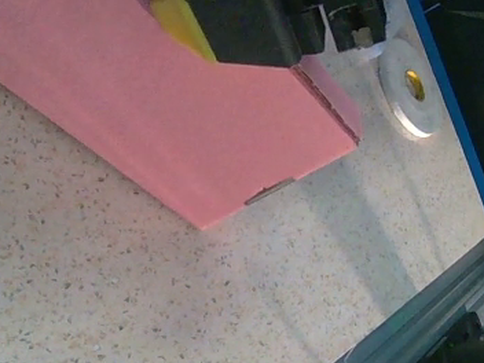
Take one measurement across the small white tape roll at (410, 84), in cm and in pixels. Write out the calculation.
True size ~ 11.9 cm
Edges: (390, 41), (429, 134)
Size in pixels = sqrt((429 - 390)**2 + (134 - 41)**2) = 101 px
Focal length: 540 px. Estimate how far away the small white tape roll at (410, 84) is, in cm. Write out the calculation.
Depth = focal length * true size / size in pixels = 540 * 11.9 / 101 = 63.6 cm
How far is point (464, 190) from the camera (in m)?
0.695
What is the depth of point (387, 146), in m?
0.583
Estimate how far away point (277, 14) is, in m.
0.211
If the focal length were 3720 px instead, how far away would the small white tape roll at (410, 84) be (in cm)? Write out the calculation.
Depth = focal length * true size / size in pixels = 3720 * 11.9 / 101 = 438.3 cm
